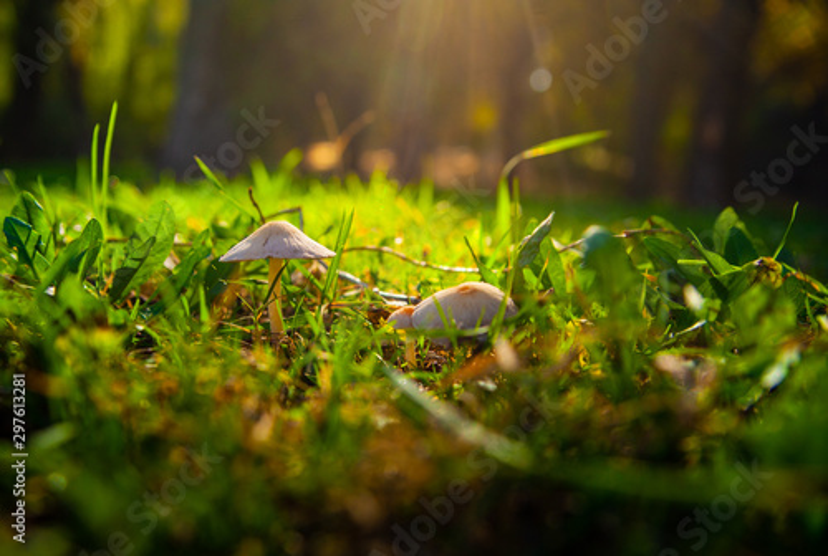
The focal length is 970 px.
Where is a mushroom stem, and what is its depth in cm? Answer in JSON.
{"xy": [275, 300], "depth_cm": 32.3}
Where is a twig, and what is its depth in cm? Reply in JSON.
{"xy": [413, 260], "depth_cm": 37.3}
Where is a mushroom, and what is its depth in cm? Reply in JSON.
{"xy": [454, 308], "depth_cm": 30.0}
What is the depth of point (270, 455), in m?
0.241
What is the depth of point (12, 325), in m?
0.304
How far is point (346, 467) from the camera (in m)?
0.237
